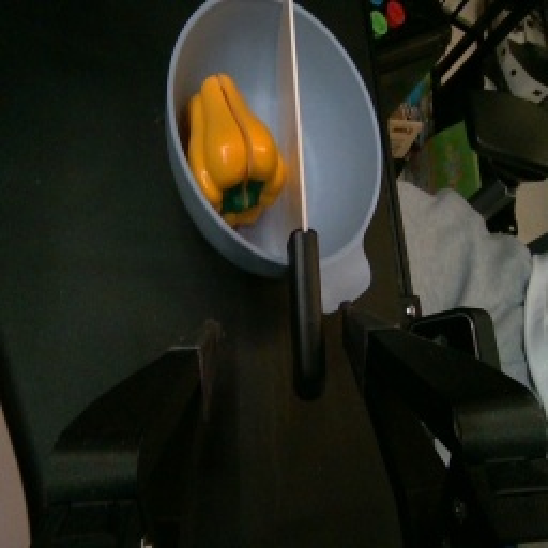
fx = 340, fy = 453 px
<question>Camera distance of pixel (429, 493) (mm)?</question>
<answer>100</answer>
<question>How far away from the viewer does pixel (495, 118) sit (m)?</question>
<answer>0.559</answer>
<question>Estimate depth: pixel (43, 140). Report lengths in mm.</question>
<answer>170</answer>
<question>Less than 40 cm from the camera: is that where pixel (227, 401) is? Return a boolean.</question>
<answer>True</answer>
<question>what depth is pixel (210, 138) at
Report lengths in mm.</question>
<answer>165</answer>
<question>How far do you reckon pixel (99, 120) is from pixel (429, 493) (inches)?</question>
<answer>7.9</answer>
